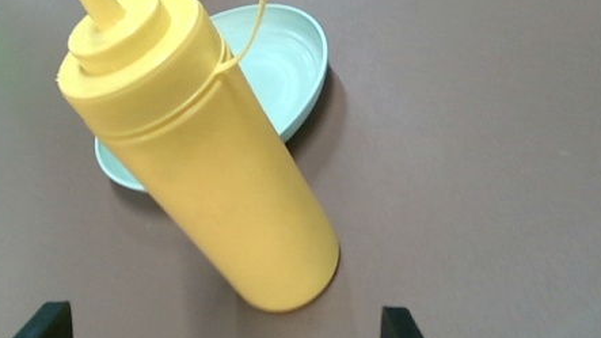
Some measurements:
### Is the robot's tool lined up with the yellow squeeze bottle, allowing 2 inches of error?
No.

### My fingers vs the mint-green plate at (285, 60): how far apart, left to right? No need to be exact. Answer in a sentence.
Taken left-right from the claw, the mint-green plate is located 1 inch to the right.

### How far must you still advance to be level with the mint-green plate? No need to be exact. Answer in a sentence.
Counting only the direction the gripper points, the mint-green plate is ahead of the jaw tips by 10 inches.

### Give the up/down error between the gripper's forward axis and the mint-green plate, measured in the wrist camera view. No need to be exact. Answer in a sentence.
Aligning the fingers with the mint-green plate, as seen in the wrist camera, takes a vertical move of 3 inches up.

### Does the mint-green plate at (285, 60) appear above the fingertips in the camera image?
Yes.

